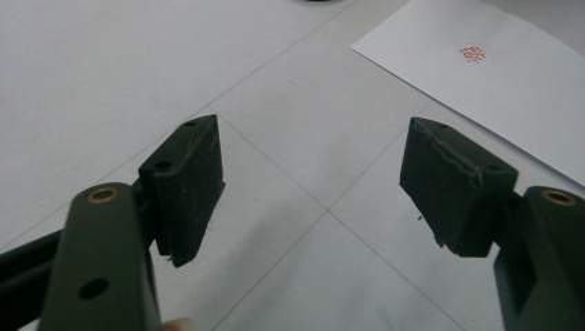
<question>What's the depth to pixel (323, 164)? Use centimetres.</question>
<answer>Around 15.5 cm.</answer>
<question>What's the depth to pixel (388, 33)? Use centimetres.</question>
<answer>Around 20.4 cm.</answer>
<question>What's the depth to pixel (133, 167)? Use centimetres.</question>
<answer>Around 15.4 cm.</answer>
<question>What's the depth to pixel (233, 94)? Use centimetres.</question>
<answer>Around 17.8 cm.</answer>
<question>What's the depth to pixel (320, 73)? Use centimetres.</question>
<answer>Around 18.6 cm.</answer>
